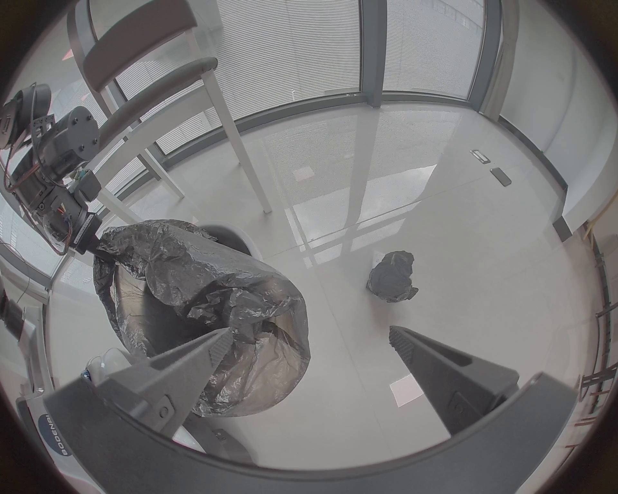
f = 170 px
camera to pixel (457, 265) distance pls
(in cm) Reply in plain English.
In this image, the depth of pixel (457, 265) is roughly 38 cm.
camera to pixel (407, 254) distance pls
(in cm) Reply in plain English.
In this image, the depth of pixel (407, 254) is roughly 26 cm.
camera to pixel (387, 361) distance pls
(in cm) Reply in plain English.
In this image, the depth of pixel (387, 361) is roughly 31 cm.
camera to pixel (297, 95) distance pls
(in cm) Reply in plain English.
In this image, the depth of pixel (297, 95) is roughly 83 cm.
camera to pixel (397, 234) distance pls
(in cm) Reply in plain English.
In this image, the depth of pixel (397, 234) is roughly 45 cm.
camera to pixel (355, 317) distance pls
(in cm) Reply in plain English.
In this image, the depth of pixel (355, 317) is roughly 37 cm.
